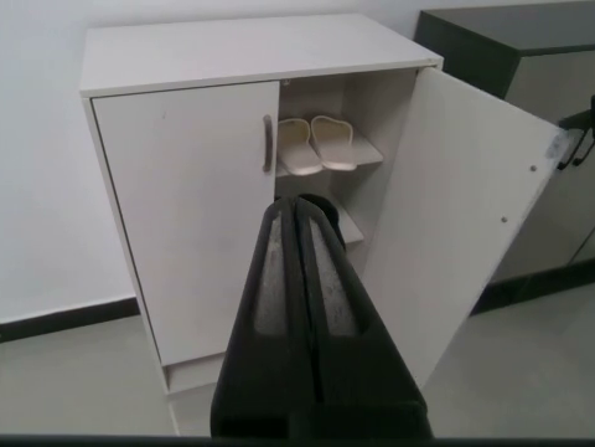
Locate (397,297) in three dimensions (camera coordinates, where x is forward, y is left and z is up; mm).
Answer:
(837, -198, -149)

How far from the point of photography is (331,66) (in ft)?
1.73

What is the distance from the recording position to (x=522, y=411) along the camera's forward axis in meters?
1.04

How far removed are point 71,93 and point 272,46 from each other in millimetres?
370

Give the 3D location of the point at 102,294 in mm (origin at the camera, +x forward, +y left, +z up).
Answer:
(1000, 503, -183)

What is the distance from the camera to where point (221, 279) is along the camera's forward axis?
0.72 meters

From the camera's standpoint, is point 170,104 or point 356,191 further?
point 356,191

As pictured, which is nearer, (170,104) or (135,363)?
(170,104)

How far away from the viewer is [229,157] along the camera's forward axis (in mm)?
558

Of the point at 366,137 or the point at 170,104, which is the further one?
the point at 366,137

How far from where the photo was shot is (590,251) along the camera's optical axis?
3.996ft

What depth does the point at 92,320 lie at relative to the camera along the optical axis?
1.03 m

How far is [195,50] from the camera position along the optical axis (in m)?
0.54

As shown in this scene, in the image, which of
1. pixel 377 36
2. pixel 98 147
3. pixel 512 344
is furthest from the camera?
pixel 512 344

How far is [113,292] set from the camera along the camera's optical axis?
100.7cm

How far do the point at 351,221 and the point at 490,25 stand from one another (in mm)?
447

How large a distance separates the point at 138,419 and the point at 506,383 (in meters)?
0.92

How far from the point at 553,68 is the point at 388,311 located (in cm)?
51.4

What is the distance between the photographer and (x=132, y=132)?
18.78 inches

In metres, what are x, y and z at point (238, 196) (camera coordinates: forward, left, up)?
(0.610, 0.091, 0.040)

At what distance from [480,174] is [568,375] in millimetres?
843

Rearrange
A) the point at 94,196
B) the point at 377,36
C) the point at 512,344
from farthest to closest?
the point at 512,344
the point at 94,196
the point at 377,36

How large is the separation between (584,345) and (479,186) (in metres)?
0.90
